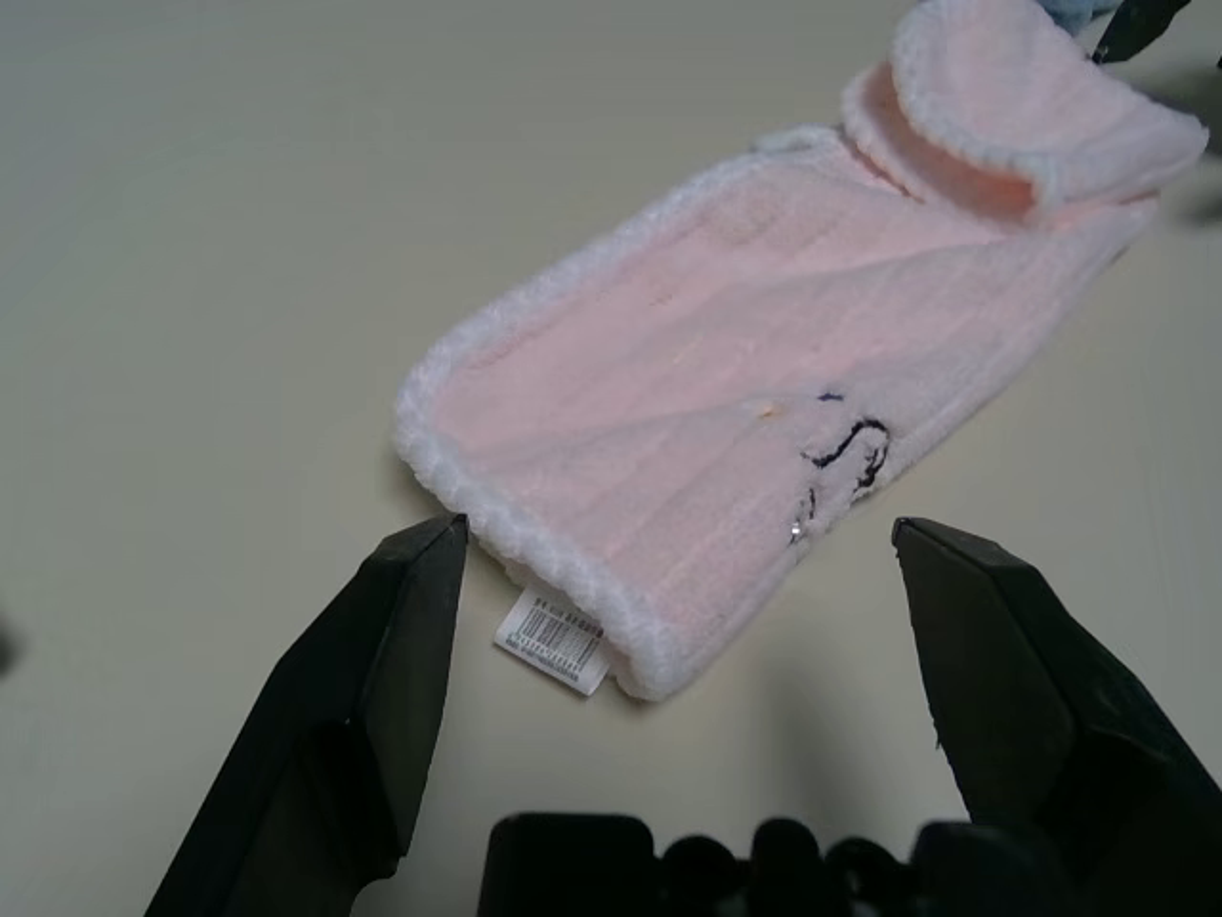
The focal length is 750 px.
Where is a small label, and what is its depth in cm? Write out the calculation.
Position in the image: (558, 640)
Edge pixels: (509, 612), (605, 670)
Apparent size = sqrt((605 - 509)^2 + (670 - 612)^2) = 112 px
Real size ≈ 2.4 cm
Distance = focal length * real size / apparent size = 750 * 2.4 / 112 = 16.1 cm
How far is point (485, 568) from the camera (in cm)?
17.1
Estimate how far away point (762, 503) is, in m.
0.17
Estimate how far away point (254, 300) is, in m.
0.23
